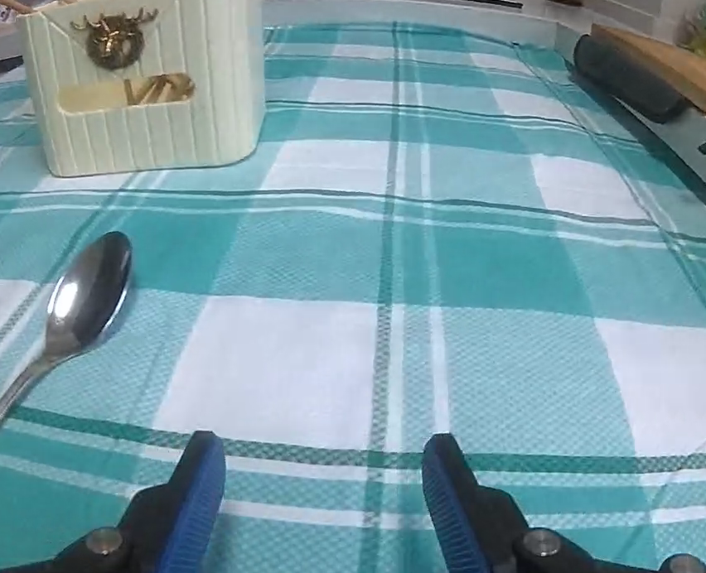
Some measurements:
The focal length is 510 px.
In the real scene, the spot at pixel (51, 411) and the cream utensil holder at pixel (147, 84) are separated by 8.4in, point to point.
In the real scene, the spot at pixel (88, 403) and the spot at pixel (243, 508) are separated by 3.0in, point to point.
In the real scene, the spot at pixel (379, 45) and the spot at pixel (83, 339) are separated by 22.6in, point to point.
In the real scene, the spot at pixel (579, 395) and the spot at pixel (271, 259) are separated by 6.1in, point to point.
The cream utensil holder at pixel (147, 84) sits 11.3in from the camera.
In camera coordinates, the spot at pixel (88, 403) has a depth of 6.7in.
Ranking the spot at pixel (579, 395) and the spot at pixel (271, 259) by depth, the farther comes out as the spot at pixel (271, 259).
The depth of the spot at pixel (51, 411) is 6.6in.
